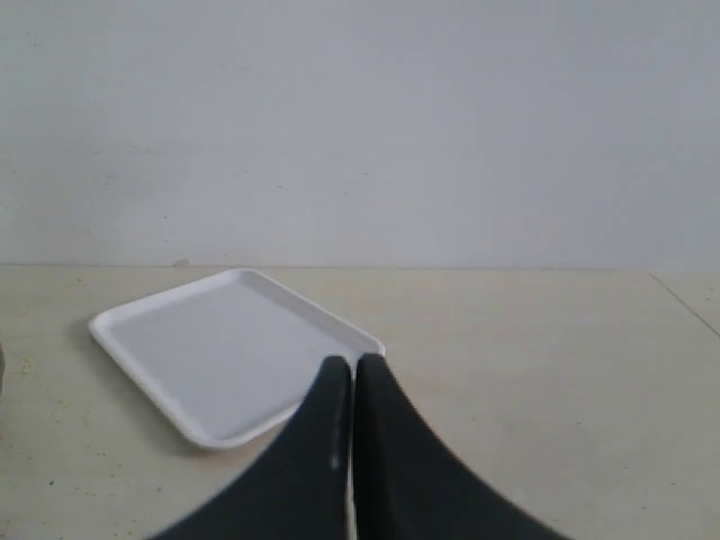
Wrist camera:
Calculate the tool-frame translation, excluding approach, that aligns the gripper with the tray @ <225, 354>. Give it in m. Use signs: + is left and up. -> 0.121, -0.209
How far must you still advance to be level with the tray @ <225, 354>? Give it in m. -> 0.358
